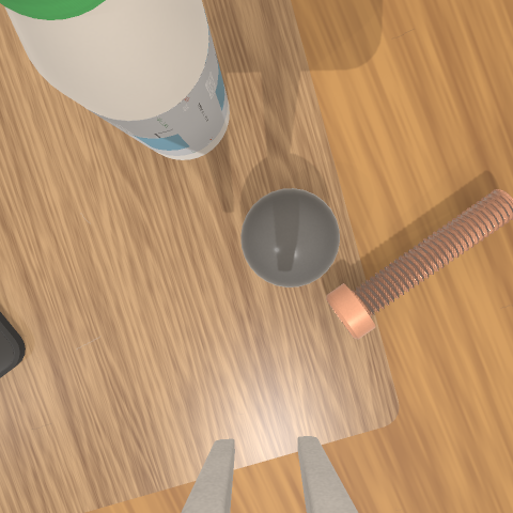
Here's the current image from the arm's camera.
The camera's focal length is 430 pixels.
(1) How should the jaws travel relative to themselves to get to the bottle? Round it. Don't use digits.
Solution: Three centimetres left, nine centimetres up, one centimetre back.
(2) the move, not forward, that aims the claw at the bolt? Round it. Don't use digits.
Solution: Seven centimetres right, four centimetres up.
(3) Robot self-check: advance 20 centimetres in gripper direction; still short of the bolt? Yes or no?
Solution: No.
